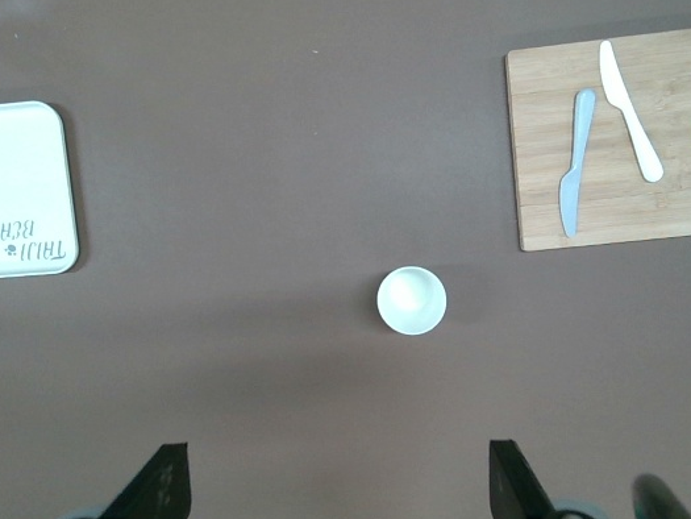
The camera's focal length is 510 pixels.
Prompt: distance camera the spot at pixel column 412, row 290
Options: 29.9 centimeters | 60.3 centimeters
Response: 60.3 centimeters

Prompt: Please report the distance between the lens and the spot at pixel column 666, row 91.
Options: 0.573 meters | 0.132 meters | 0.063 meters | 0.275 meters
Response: 0.573 meters

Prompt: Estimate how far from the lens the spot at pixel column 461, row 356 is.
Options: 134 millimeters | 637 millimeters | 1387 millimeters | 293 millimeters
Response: 637 millimeters

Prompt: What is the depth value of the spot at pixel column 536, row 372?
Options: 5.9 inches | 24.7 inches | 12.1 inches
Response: 24.7 inches

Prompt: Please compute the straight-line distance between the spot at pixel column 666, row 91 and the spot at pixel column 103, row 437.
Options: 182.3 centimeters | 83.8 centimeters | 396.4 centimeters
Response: 83.8 centimeters

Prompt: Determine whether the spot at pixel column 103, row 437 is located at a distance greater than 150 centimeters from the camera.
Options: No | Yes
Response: No

